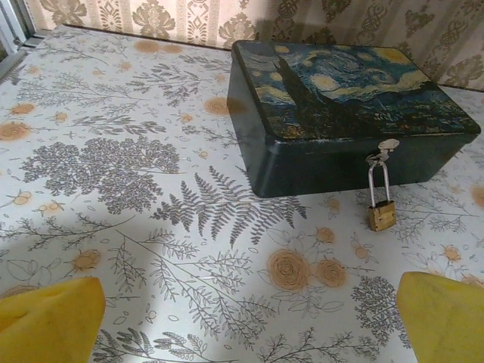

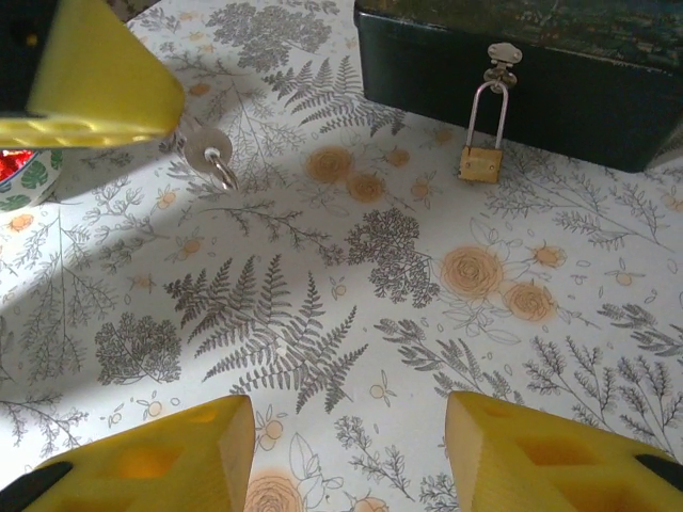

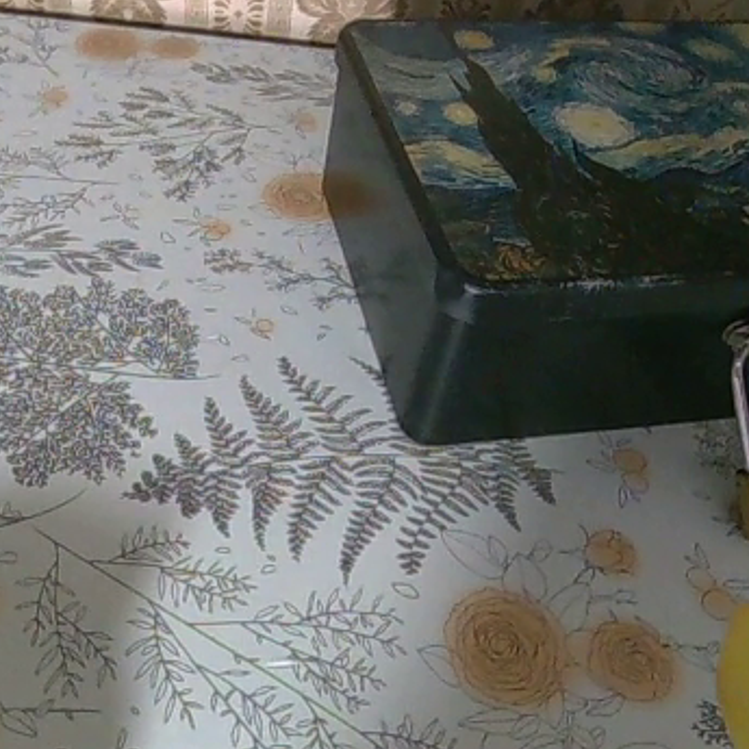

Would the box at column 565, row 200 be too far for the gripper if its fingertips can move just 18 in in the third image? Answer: No
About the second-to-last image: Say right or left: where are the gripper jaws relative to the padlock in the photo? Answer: Left
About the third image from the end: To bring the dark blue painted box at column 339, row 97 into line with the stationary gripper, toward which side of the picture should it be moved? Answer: Left
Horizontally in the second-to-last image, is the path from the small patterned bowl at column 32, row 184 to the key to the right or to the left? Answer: Right
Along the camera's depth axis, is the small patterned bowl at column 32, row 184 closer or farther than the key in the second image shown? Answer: Farther
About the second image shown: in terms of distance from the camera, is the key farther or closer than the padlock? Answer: Closer
